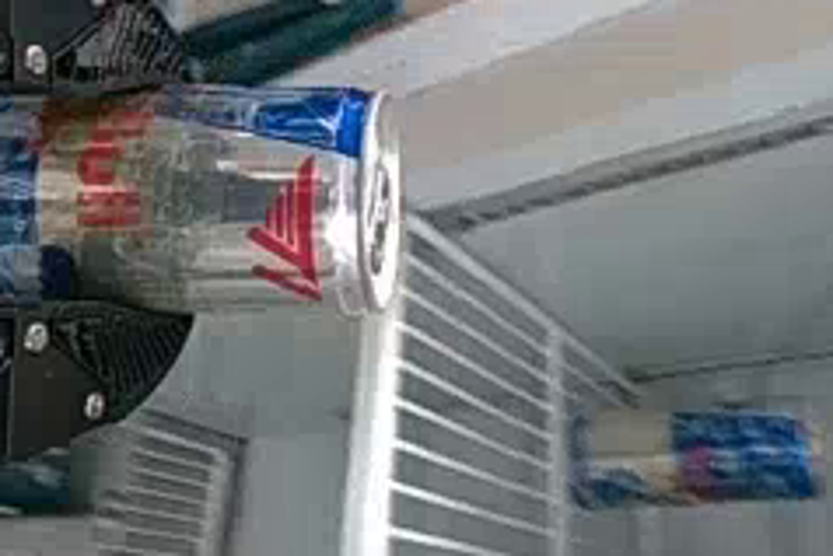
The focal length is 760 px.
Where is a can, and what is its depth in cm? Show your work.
Location: (684, 456)
Edges: (572, 459), (824, 459)
Apparent size = 824 - 572 = 252 px
True size ≈ 12.9 cm
Depth = focal length · true size / apparent size = 760 · 12.9 / 252 = 38.9 cm
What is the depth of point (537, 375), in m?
0.46
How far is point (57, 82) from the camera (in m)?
0.13
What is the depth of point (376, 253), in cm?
14.7
